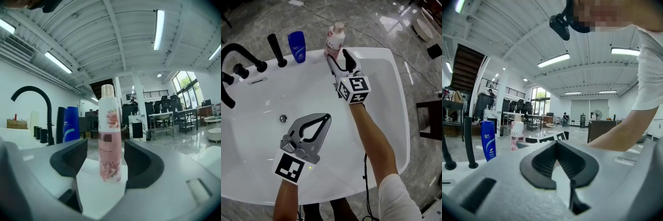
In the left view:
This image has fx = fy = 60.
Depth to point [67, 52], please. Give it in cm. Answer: 144.7cm
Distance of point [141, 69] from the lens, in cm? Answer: 239.8cm
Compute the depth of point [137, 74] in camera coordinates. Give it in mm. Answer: 2439mm
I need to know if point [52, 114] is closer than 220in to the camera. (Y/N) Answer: Y
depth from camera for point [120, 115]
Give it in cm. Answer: 280.1cm
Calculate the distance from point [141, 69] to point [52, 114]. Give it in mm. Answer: 4554mm
